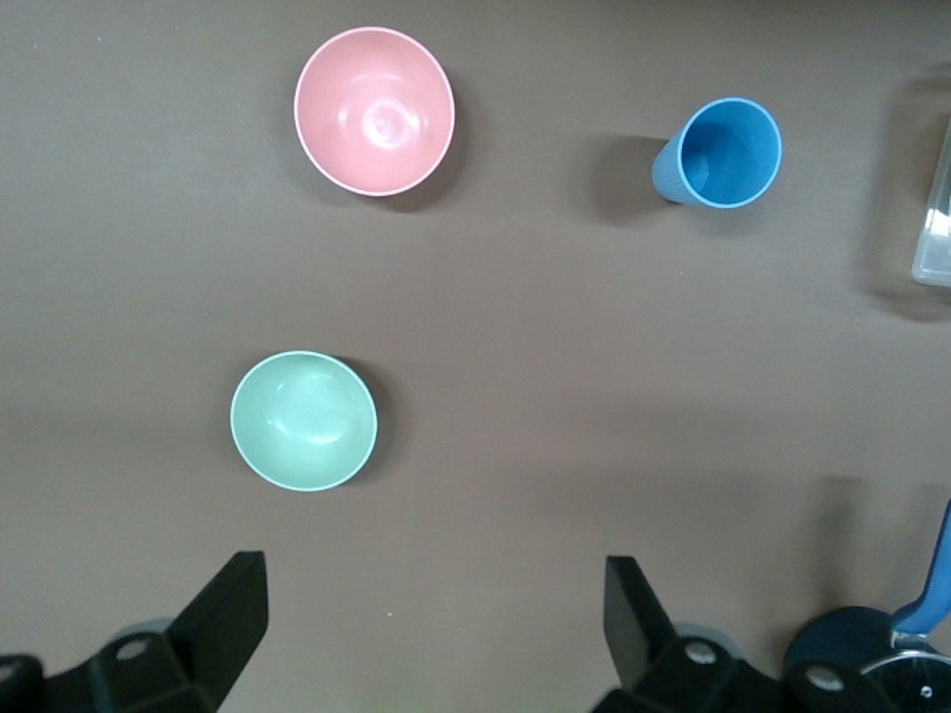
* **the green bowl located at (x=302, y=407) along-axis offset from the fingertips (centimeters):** 42
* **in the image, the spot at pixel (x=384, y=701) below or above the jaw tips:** below
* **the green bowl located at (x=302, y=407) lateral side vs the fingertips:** left
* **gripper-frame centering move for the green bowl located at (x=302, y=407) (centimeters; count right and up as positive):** (-16, -4)
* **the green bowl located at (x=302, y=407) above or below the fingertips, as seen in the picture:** above
